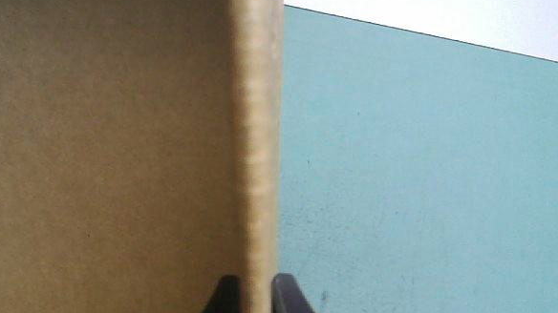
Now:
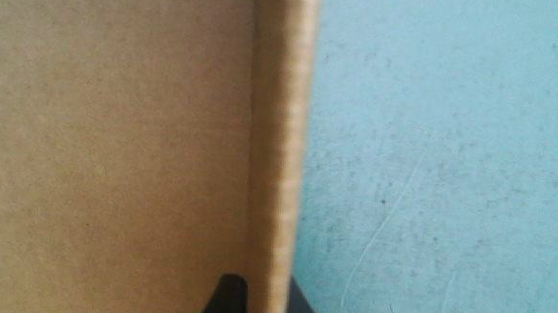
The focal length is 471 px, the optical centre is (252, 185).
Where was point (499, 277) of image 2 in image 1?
[279, 263]
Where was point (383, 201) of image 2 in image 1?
hidden
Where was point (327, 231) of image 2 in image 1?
hidden
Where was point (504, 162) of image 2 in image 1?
[281, 210]
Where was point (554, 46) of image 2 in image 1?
[304, 161]
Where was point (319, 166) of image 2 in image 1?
hidden
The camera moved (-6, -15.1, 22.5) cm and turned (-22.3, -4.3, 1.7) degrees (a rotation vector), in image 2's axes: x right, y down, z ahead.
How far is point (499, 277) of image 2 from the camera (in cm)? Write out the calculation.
Same point in image 1: (279, 263)
Lens distortion: small
With the camera's turn undone = (279, 263) rotated by (22.3, 4.3, -1.7) degrees = (315, 76)
Parallax in y = 76 − 277 = -201 px
Pixels from centre = 76 − 185 = -109 px
Depth = (focal length × move down − pixels from centre × move ahead) / parallax = (471 × (-15.1) − (-109) × 22.5) / (-201) = (-7112.1 − (-2452.5)) / (-201) = -4659.6 / (-201) = 23.2 cm
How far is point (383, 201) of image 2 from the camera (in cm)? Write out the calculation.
Same point in image 1: hidden, so can't triangulate
Depth by eye ≈ 23.8 cm
